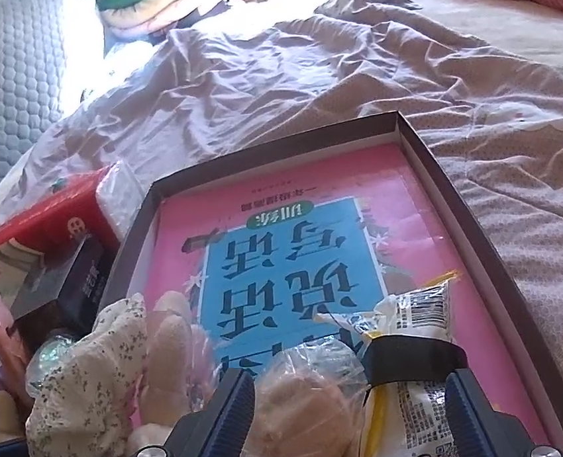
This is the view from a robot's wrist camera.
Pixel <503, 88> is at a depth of 37.4 cm.
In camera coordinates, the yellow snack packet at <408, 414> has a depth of 12.8 cm.
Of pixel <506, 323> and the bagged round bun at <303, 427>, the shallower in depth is the bagged round bun at <303, 427>.
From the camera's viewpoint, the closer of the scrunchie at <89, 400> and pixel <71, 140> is the scrunchie at <89, 400>.
